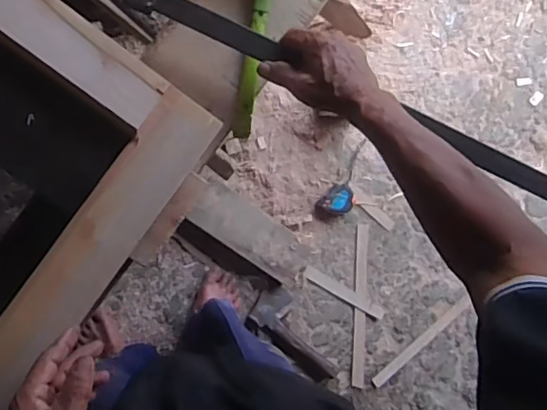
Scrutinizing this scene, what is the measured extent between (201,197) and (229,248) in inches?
5.50

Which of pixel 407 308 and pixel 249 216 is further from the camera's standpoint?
pixel 407 308

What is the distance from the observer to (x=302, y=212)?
4.576 feet

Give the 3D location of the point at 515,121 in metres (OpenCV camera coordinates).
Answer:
(0.638, -0.221, 1.493)

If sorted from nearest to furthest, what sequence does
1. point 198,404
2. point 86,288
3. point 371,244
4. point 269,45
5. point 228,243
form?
1. point 198,404
2. point 86,288
3. point 269,45
4. point 228,243
5. point 371,244

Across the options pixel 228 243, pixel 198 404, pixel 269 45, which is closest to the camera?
pixel 198 404

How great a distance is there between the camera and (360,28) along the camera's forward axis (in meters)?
1.36

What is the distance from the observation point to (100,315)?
50.14 inches

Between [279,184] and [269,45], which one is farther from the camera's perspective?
[279,184]

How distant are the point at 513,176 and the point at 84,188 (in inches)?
19.64

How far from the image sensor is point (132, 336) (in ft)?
4.33

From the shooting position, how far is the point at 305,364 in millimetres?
1392

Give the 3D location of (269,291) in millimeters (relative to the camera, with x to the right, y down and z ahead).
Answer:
(-12, 214, 1363)

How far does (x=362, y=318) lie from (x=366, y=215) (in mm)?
265

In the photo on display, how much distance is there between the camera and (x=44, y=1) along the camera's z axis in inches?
21.18

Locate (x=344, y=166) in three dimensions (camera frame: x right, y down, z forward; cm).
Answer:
(17.9, -10.0, 141.6)

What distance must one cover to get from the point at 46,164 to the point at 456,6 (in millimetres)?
1226

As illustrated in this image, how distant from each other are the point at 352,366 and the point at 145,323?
534 millimetres

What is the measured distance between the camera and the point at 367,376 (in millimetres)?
1438

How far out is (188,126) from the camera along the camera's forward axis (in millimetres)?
577

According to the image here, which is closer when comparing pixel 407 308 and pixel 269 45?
pixel 269 45

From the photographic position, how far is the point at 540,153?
4.973ft

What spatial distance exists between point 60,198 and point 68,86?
11.9 centimetres
